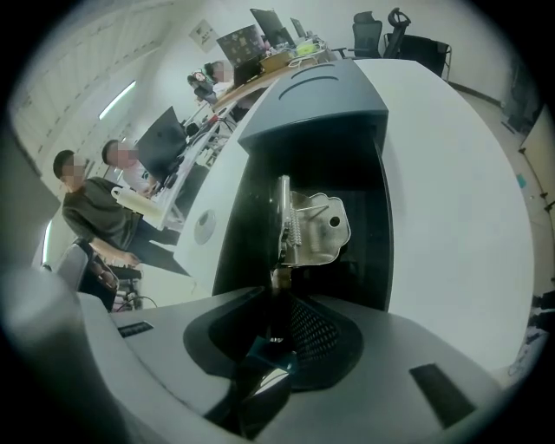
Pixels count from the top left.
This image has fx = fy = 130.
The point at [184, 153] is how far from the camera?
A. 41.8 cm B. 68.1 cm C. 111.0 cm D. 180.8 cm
B
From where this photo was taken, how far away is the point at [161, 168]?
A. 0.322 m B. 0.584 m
B
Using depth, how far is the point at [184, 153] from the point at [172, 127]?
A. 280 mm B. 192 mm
B
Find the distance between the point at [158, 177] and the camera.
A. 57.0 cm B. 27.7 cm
A
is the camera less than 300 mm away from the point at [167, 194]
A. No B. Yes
A
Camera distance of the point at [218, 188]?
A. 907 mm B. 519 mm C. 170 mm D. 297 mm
D
